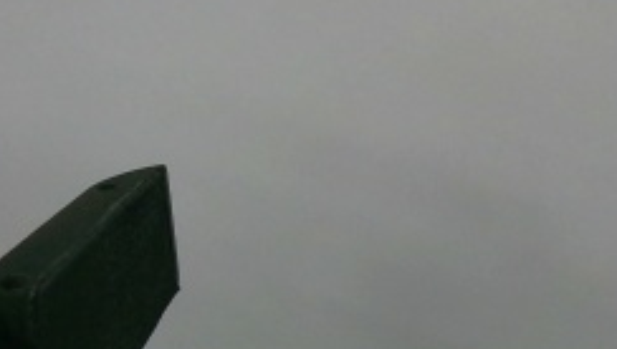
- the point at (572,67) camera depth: 0.244 meters.
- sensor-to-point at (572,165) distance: 0.205 meters.
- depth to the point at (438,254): 0.177 meters.
